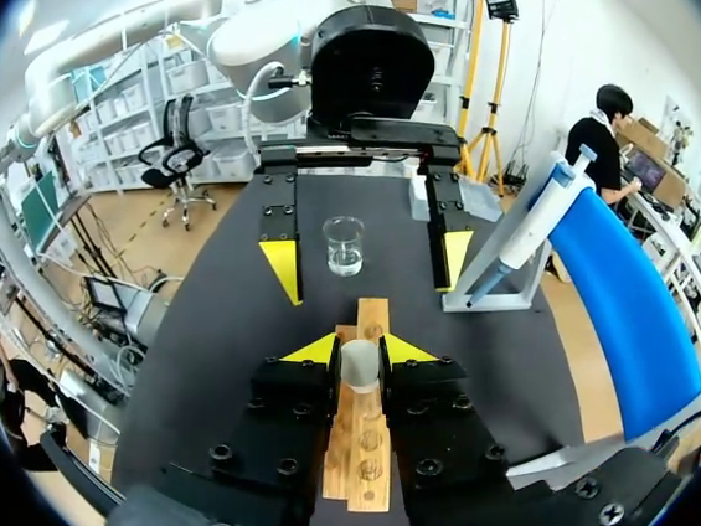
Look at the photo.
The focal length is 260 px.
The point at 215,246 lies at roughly 50 centimetres from the camera.
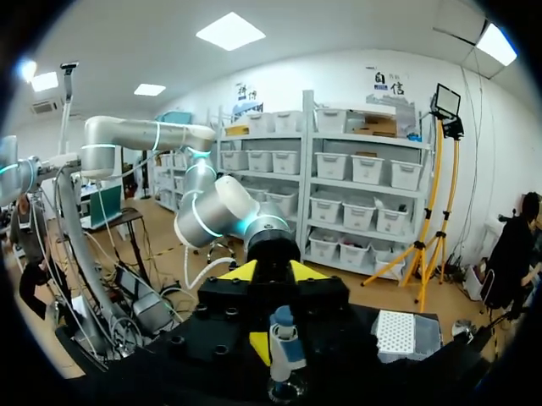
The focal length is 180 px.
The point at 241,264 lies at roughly 182 centimetres from the camera.
